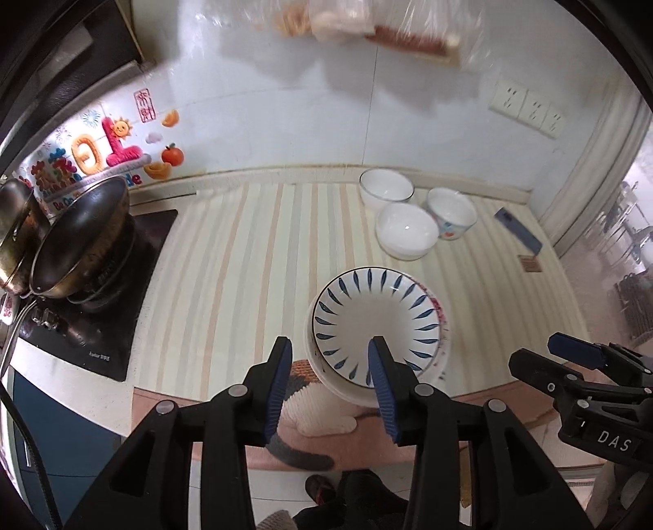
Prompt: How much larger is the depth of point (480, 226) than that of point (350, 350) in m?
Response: 0.181 metres

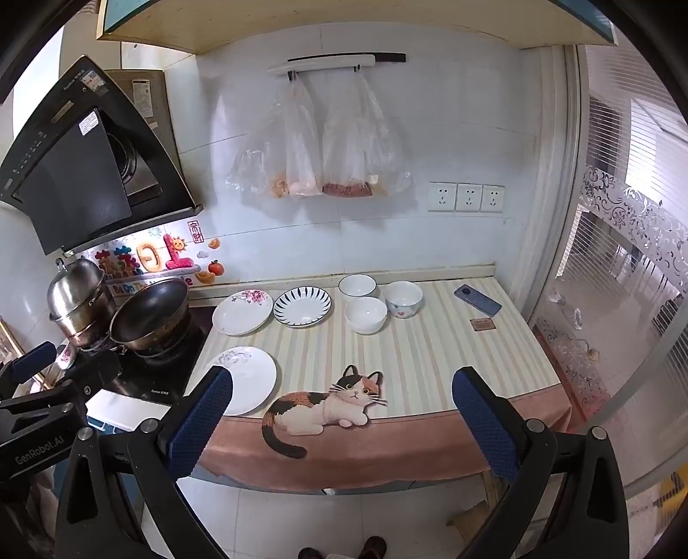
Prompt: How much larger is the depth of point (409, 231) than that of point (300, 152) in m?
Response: 0.231 metres

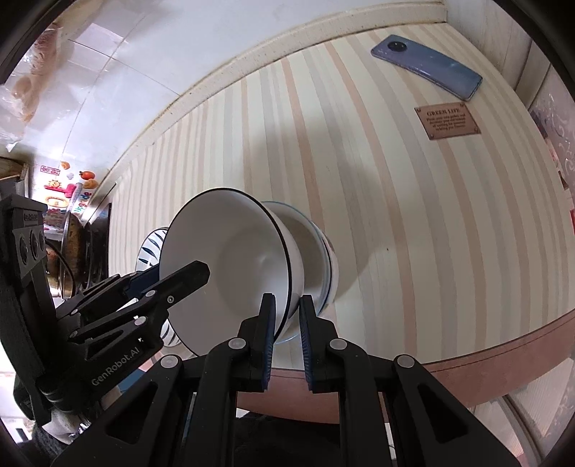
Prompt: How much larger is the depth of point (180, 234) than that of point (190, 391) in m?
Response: 0.095 metres

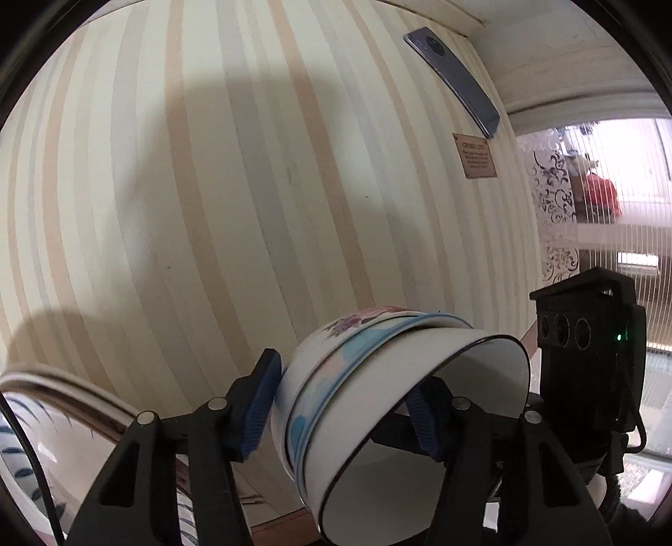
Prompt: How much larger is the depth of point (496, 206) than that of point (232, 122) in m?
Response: 0.121 metres

